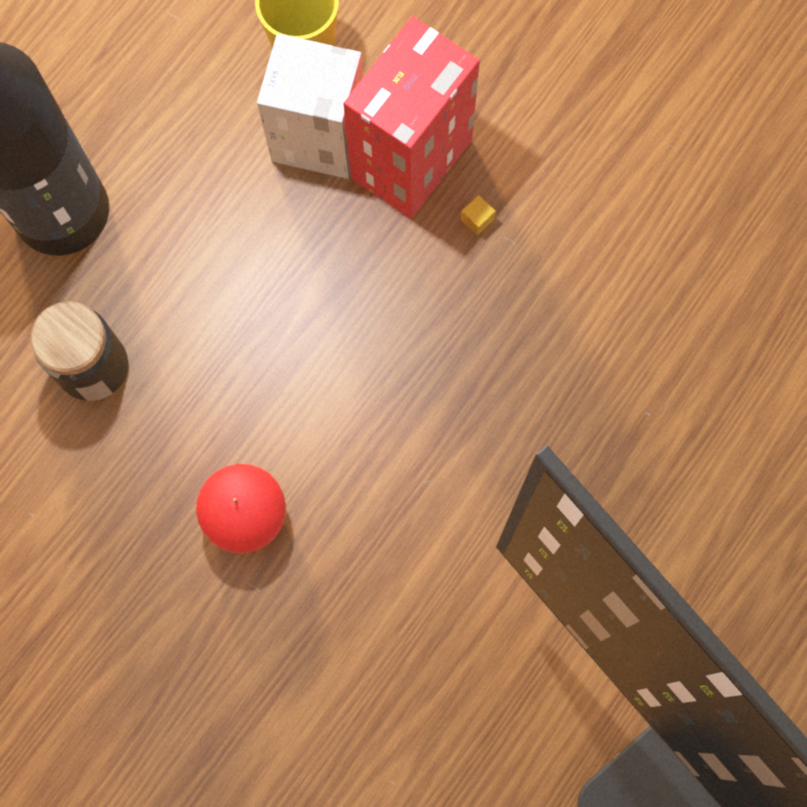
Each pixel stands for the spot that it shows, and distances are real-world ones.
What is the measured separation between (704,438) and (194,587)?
0.456 meters

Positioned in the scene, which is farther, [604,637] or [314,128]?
[314,128]

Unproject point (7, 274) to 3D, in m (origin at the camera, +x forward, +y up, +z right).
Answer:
(1.255, 0.115, -0.354)

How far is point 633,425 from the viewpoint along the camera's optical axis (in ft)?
4.000

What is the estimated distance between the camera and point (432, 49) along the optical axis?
1.131 m

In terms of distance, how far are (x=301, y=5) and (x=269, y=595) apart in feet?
1.718

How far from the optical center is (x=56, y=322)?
1.141m

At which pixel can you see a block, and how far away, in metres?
(478, 215), 1.242 metres

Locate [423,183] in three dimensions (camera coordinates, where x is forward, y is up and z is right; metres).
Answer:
(1.220, 0.191, 0.017)

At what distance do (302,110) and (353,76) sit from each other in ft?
0.171

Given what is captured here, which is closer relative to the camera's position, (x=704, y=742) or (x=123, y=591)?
(x=704, y=742)

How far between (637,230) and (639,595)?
57.2cm

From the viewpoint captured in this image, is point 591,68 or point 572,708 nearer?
point 572,708

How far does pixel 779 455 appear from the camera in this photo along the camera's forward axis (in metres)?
1.212

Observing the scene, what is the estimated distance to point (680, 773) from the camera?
1142 millimetres

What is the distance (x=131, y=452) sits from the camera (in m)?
1.217

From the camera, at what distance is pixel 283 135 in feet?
3.982

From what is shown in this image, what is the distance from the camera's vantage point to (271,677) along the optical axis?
3.844 ft
